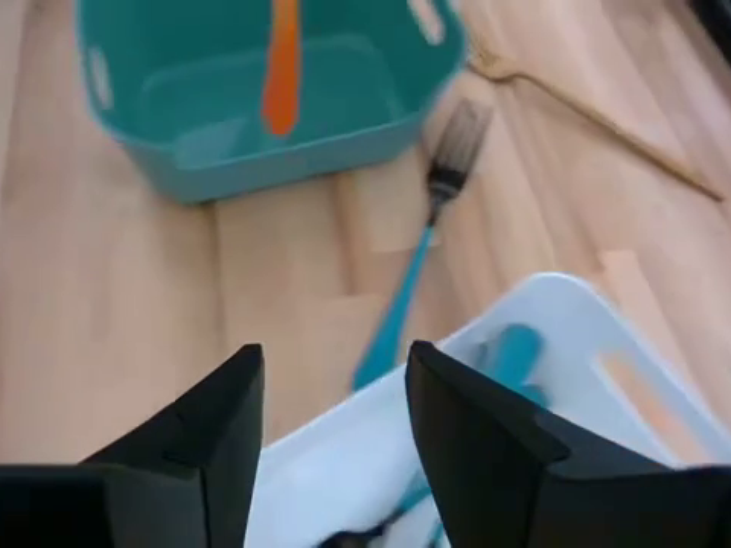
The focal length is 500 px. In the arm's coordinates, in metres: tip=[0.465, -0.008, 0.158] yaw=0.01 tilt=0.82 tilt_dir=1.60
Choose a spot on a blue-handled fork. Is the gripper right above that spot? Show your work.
Blue-handled fork: at (416, 267)
Going straight down, the gripper lands at: (319, 451)
Gap right in the image ≈ 0.059 m
Gap up in the image ≈ 0.104 m
Image right, in the arm's axes = (cos(yaw), sin(yaw)) = (cos(0.01), sin(0.01)) = (1.000, 0.010)
Image up, in the arm's axes = (-sin(yaw), cos(yaw)) = (-0.010, 1.000)
Move = gap right * image right + gap up * image up = 0.059 * (1.000, 0.010) + 0.104 * (-0.010, 1.000) = (0.058, 0.105) m
Goal = tip + move = (0.465, -0.008) + (0.058, 0.105) = (0.523, 0.097) m
Distance to move = sqrt(0.058^2 + 0.105^2) = 0.120 m
Lined up (within 0.02 m)? 0.120 >= 0.02, so no
